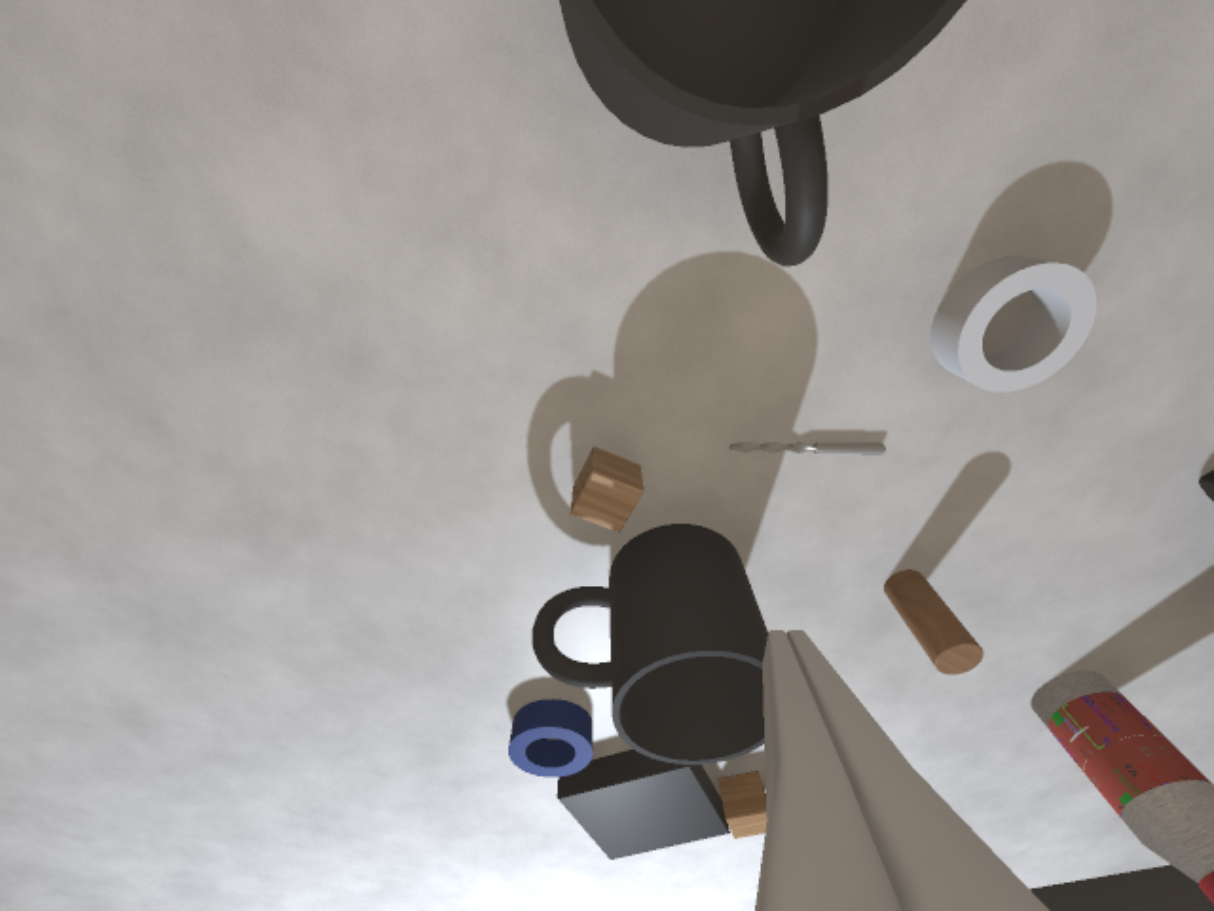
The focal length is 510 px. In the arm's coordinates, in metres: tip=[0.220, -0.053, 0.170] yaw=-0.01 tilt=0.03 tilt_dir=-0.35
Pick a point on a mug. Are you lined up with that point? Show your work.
Mug: at (664, 621)
Where the gripper would land: (690, 410)
Offset right in the picture ≈ -0.016 m
Offset up in the picture ≈ -0.065 m
Picture right, in the arm's axes = (cos(yaw), sin(yaw)) = (cos(-0.01), sin(-0.01)) = (1.000, -0.010)
Picture up, in the arm's axes = (-sin(yaw), cos(yaw)) = (0.010, 1.000)
Move = offset right * picture right + offset up * picture up = -0.016 * (1.000, -0.010) + (-0.065) * (0.010, 1.000) = (-0.017, -0.065) m
Goal = tip + move = (0.220, -0.053) + (-0.017, -0.065) = (0.203, -0.118) m
Length of the move = sqrt((-0.017)^2 + (-0.065)^2) = 0.067 m
Lined up (within 0.02 m)? 0.067 >= 0.02, so no
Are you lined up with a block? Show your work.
Block: at (607, 490)
Where the gripper would land: (690, 410)
Offset right in the picture ≈ -0.039 m
Offset up in the picture ≈ -0.026 m
Picture right, in the arm's axes = (cos(yaw), sin(yaw)) = (cos(-0.01), sin(-0.01)) = (1.000, -0.010)
Picture up, in the arm's axes = (-sin(yaw), cos(yaw)) = (0.010, 1.000)
Move = offset right * picture right + offset up * picture up = -0.039 * (1.000, -0.010) + (-0.026) * (0.010, 1.000) = (-0.039, -0.026) m
Goal = tip + move = (0.220, -0.053) + (-0.039, -0.026) = (0.181, -0.079) m
Length of the move = sqrt((-0.039)^2 + (-0.026)^2) = 0.047 m
Lined up (within 0.02 m)? 0.047 >= 0.02, so no
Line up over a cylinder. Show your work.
Cylinder: at (932, 623)
Where the gripper would land: (690, 410)
Offset right in the picture ≈ 0.118 m
Offset up in the picture ≈ -0.098 m
Picture right, in the arm's axes = (cos(yaw), sin(yaw)) = (cos(-0.01), sin(-0.01)) = (1.000, -0.010)
Picture up, in the arm's axes = (-sin(yaw), cos(yaw)) = (0.010, 1.000)
Move = offset right * picture right + offset up * picture up = 0.118 * (1.000, -0.010) + (-0.098) * (0.010, 1.000) = (0.117, -0.099) m
Goal = tip + move = (0.220, -0.053) + (0.117, -0.099) = (0.337, -0.152) m
Length of the move = sqrt(0.117^2 + (-0.099)^2) = 0.153 m
Lined up to begin with (within 0.02 m)? 0.153 >= 0.02, so no
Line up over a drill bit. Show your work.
Drill bit: at (816, 446)
Where the gripper would land: (690, 410)
Offset right in the picture ≈ 0.059 m
Offset up in the picture ≈ -0.017 m
Picture right, in the arm's axes = (cos(yaw), sin(yaw)) = (cos(-0.01), sin(-0.01)) = (1.000, -0.010)
Picture up, in the arm's axes = (-sin(yaw), cos(yaw)) = (0.010, 1.000)
Move = offset right * picture right + offset up * picture up = 0.059 * (1.000, -0.010) + (-0.017) * (0.010, 1.000) = (0.059, -0.018) m
Goal = tip + move = (0.220, -0.053) + (0.059, -0.018) = (0.279, -0.071) m
Length of the move = sqrt(0.059^2 + (-0.018)^2) = 0.062 m
Lined up to begin with (within 0.02 m)? 0.062 >= 0.02, so no
